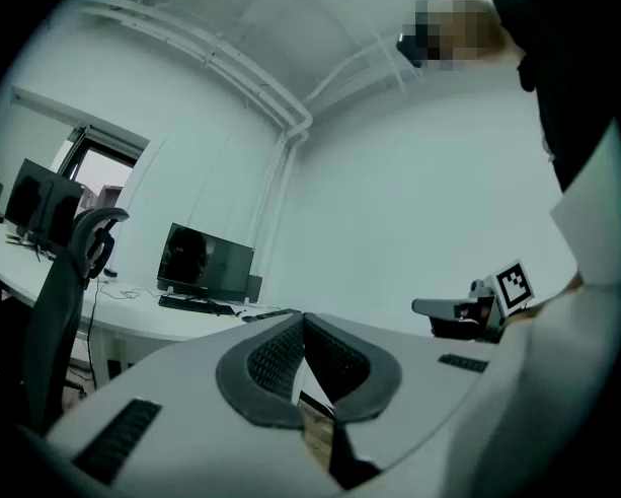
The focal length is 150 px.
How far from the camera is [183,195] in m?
0.934

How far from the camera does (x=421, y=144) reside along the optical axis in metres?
1.013

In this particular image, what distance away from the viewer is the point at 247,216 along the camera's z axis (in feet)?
4.522

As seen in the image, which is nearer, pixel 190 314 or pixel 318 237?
pixel 190 314

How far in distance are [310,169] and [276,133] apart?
2.152 feet

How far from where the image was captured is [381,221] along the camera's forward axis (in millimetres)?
1118

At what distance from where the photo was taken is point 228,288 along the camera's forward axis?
0.996 meters

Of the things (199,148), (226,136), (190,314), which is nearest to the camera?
(190,314)

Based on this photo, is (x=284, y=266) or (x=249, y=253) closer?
(x=249, y=253)

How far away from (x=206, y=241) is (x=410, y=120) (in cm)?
215.5

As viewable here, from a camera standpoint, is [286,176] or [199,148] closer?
[199,148]

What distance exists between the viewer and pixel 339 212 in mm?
1380

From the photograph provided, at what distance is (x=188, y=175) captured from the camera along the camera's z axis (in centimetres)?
94.7

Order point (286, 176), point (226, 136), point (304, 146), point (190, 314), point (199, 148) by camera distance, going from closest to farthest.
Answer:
point (190, 314) → point (199, 148) → point (226, 136) → point (286, 176) → point (304, 146)

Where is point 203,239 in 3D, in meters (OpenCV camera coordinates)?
(-0.711, -0.057, 0.880)

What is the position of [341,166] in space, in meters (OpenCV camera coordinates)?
(0.345, -0.888, 1.513)

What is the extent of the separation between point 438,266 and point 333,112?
257.1 centimetres

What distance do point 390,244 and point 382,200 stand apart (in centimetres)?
38.4

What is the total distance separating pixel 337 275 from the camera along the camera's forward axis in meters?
1.227

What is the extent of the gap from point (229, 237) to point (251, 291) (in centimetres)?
51.1

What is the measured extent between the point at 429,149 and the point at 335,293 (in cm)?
145.9

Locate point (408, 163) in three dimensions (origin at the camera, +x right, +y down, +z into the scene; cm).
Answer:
(83.8, -71.4, 106.5)

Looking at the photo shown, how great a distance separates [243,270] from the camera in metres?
1.092
